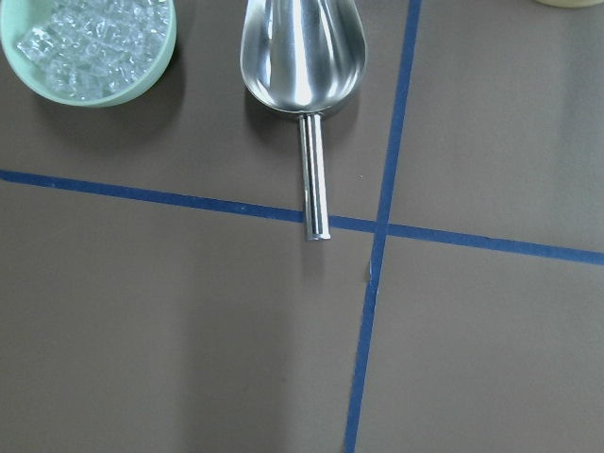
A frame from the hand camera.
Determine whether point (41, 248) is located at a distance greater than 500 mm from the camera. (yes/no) no
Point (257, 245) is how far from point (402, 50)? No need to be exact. roughly 206 mm
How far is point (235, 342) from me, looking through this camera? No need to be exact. roughly 371 mm
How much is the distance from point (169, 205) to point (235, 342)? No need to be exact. roughly 130 mm
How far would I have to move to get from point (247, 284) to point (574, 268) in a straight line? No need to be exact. roughly 270 mm
